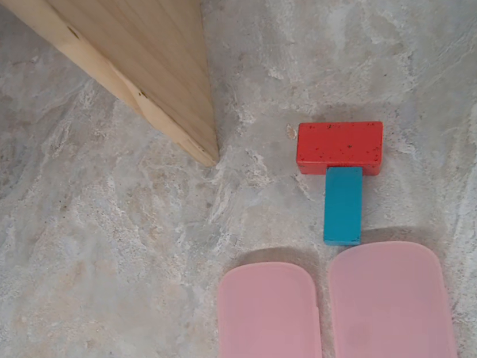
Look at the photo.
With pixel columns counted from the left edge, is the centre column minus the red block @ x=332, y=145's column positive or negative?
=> Negative
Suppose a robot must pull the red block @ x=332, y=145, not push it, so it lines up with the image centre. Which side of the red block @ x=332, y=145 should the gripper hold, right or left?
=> Left
